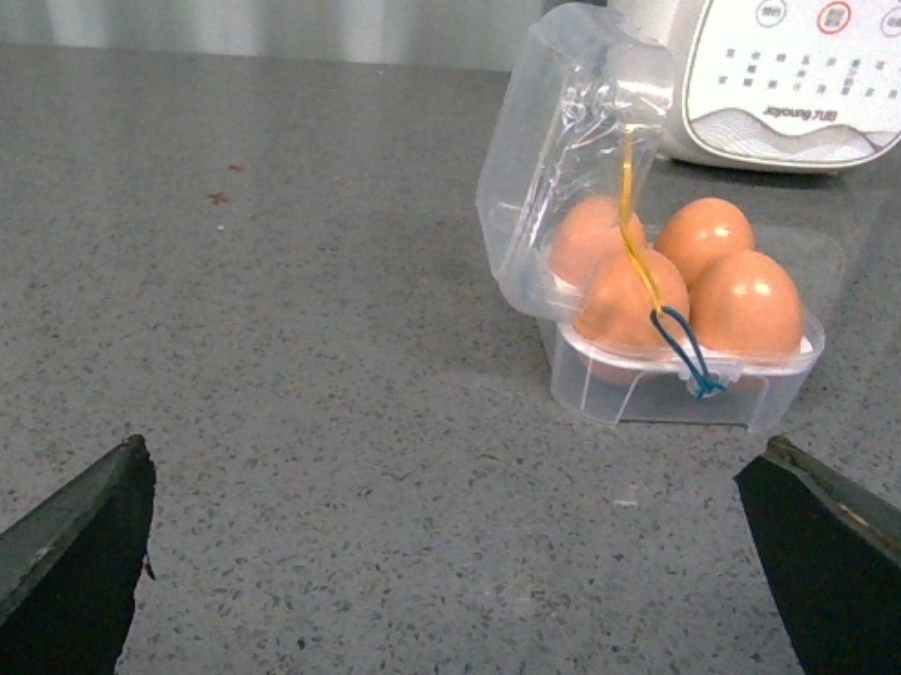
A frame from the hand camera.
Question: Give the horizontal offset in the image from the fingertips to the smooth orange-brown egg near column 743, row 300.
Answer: right by 12 centimeters

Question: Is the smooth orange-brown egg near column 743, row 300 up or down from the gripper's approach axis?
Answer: down

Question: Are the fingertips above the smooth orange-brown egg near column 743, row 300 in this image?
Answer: no

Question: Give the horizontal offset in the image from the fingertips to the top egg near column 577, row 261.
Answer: right by 6 centimeters

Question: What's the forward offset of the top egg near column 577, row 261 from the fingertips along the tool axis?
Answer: approximately 15 centimeters

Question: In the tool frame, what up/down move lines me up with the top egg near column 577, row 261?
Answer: down by 4 centimeters

